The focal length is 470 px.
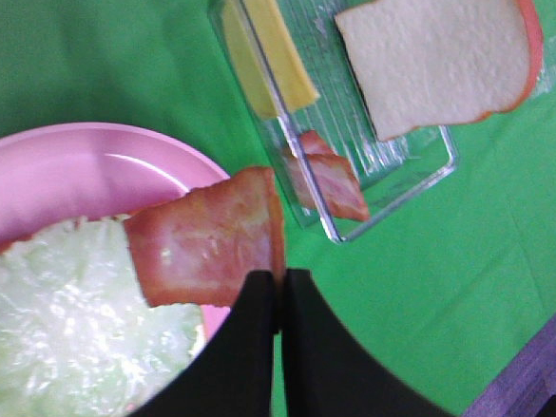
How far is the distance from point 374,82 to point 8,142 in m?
0.233

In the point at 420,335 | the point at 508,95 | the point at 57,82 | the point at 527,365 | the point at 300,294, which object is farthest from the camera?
the point at 527,365

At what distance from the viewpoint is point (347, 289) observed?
357mm

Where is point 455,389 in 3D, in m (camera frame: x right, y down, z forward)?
(0.152, 0.155, 0.417)

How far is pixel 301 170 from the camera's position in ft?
0.940

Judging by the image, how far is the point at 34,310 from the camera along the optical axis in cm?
22.3

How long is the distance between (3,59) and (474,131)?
377 mm

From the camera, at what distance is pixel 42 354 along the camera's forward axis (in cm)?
22.7

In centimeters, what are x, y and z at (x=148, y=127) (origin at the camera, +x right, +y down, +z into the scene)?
(-7.8, -4.9, 28.0)

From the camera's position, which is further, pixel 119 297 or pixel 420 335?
pixel 420 335

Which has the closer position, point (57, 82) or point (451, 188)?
point (57, 82)

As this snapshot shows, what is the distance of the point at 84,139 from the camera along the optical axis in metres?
0.243

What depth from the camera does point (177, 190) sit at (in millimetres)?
271

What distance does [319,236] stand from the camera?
34.4 cm

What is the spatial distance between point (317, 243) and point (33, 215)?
0.609 feet

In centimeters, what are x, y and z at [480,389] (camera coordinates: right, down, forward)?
(18.1, 16.1, 43.5)

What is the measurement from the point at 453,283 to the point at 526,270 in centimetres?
10.5

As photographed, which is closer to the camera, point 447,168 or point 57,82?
point 57,82

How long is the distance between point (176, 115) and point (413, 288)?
0.783 ft

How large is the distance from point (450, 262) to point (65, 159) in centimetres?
32.2

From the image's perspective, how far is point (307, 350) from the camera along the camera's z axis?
0.268 feet

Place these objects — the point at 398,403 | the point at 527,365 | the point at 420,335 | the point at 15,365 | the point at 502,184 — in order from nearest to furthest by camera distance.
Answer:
the point at 398,403 → the point at 15,365 → the point at 420,335 → the point at 502,184 → the point at 527,365

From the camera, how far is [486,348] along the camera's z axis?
0.441m
